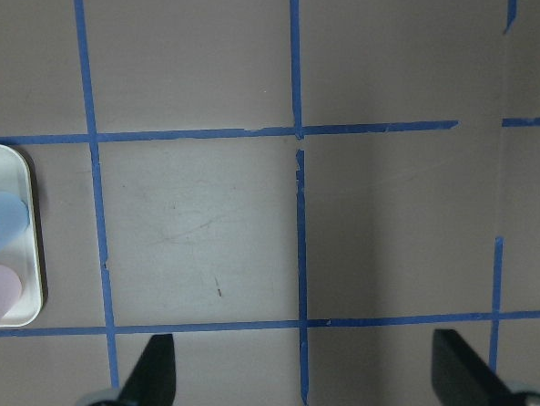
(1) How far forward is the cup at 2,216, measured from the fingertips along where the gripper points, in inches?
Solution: 11.9 in
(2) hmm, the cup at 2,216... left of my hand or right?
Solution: Left
